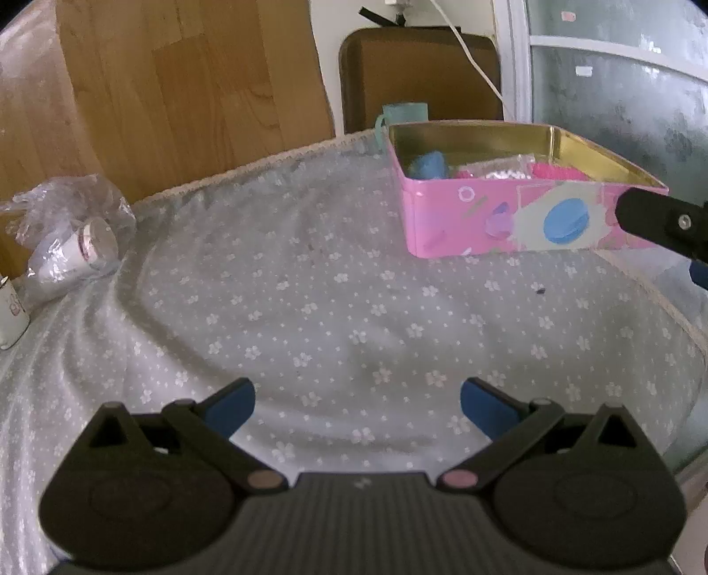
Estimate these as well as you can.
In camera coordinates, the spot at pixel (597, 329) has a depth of 19.0 centimeters.
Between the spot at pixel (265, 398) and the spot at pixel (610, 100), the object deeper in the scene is the spot at pixel (610, 100).
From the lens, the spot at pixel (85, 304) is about 30.6 centimeters away.
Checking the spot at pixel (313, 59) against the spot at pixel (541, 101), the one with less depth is the spot at pixel (313, 59).
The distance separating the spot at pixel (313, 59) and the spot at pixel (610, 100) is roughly 51.5 centimeters.
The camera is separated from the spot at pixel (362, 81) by 46.5 centimeters.
